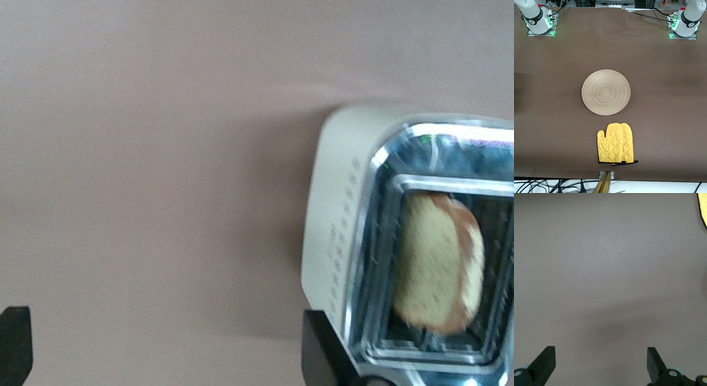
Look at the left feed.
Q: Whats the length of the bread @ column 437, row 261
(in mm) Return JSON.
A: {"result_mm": 108}
